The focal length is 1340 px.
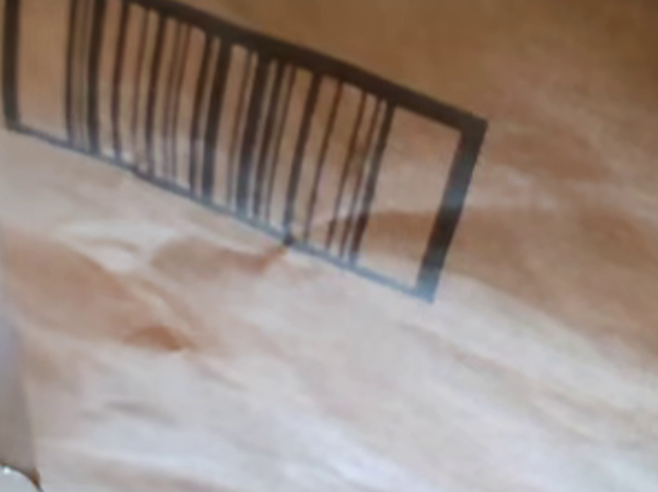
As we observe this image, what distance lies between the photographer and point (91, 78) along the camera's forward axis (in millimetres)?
203

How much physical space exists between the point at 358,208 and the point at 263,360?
0.067m

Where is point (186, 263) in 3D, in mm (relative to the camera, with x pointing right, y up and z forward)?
(-25, -3, 236)

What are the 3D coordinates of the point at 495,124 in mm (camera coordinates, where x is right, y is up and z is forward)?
(22, 16, 178)

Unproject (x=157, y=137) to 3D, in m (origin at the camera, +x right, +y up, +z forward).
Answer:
(-0.026, 0.017, 0.205)

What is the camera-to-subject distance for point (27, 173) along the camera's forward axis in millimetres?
231

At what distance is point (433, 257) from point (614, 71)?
0.141 feet

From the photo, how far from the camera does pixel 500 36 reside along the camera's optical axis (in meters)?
0.172

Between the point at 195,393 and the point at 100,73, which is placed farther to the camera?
the point at 195,393

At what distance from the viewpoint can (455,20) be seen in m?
0.173

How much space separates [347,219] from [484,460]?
0.068 m

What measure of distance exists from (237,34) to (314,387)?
0.089 m

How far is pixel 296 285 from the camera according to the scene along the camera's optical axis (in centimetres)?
22.3

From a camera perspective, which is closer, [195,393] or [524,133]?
[524,133]

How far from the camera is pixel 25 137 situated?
0.221 m

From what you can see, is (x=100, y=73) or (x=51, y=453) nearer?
(x=100, y=73)

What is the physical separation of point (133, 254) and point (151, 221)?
0.057 ft

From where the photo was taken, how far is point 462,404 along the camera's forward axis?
231 mm

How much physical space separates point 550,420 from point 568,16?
0.257ft

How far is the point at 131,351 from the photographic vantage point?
28.2 cm

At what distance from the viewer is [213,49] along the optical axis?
18.9 cm
